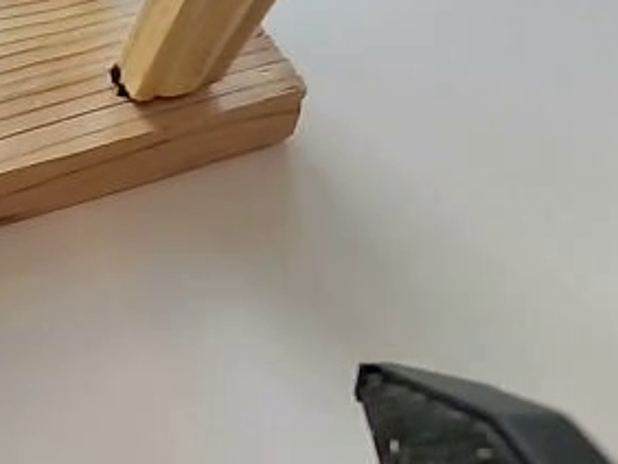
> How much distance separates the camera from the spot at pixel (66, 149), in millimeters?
179 mm
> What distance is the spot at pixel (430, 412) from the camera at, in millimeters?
84 mm
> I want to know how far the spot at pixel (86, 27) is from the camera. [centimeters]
20.8 cm
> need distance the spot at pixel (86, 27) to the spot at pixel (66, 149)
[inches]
1.9 in
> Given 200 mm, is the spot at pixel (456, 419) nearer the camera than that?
yes
